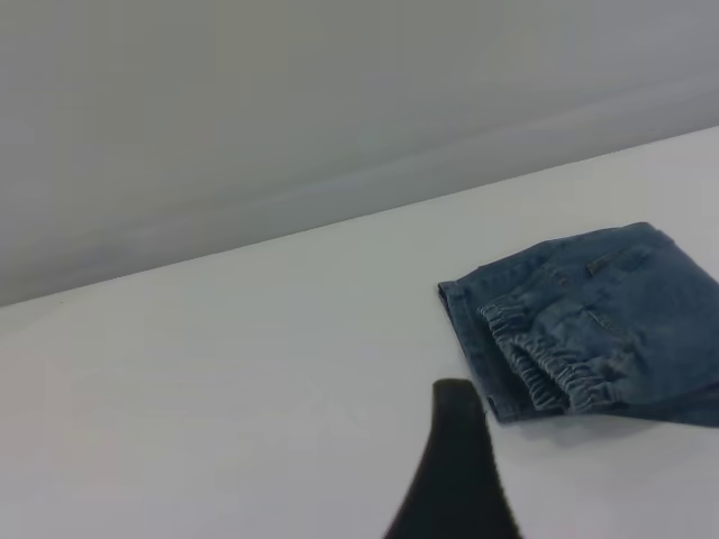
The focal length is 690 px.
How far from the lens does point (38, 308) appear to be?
30.80 inches

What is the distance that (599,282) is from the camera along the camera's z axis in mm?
712

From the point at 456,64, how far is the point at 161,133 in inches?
13.52

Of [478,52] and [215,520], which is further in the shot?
[478,52]

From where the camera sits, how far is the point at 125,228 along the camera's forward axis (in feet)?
2.695

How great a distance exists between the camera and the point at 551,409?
628 millimetres

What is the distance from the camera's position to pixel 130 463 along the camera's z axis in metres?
0.630

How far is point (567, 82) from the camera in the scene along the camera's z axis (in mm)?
873

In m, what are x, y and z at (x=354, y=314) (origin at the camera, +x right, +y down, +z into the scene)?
(-0.014, 0.040, 0.750)

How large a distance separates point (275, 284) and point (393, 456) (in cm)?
26.3

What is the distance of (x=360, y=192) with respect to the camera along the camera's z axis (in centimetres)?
89.9

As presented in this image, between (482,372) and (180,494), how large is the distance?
0.977ft

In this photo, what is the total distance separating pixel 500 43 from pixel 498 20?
0.030 m

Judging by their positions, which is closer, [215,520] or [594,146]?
[215,520]

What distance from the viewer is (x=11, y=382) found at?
2.317 feet

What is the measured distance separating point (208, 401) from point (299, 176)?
0.311m

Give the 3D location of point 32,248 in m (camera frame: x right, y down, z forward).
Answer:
(-0.388, -0.034, 0.804)

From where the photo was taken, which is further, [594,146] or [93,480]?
[594,146]

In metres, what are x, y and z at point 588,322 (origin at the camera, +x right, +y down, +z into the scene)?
(0.208, 0.042, 0.651)

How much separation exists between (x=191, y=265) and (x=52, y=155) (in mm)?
191

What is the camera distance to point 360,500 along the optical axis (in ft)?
1.942
